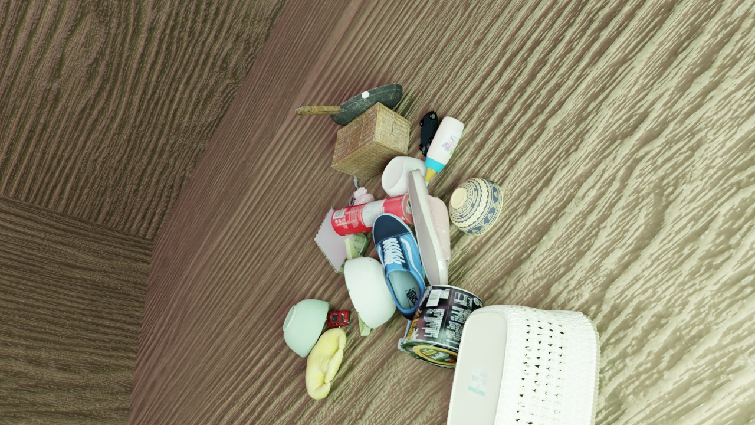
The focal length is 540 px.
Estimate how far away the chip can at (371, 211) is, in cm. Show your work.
Edge pixels: (331, 223), (410, 208)
Real size across the view ≈ 18.6 cm
Size in pixels = √((410 - 331)² + (223 - 208)²) = 80 px
Distance from the camera = focal length · real size / size in pixels = 540 · 18.6 / 80 = 125.5 cm
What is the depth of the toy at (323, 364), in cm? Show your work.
Edge pixels: (340, 328), (311, 398)
Real size across the view ≈ 17.6 cm
Size in pixels = √((340 - 311)² + (398 - 328)²) = 76 px
Distance from the camera = focal length · real size / size in pixels = 540 · 17.6 / 76 = 125.1 cm
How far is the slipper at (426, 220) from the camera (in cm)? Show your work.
Edge pixels: (418, 170), (441, 284)
Real size across the view ≈ 23.1 cm
Size in pixels = √((441 - 418)² + (284 - 170)²) = 116 px
Distance from the camera = focal length · real size / size in pixels = 540 · 23.1 / 116 = 107.5 cm
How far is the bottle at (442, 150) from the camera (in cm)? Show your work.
Edge pixels: (457, 119), (426, 183)
Real size across the view ≈ 15.5 cm
Size in pixels = √((457 - 426)² + (183 - 119)²) = 71 px
Distance from the camera = focal length · real size / size in pixels = 540 · 15.5 / 71 = 117.9 cm
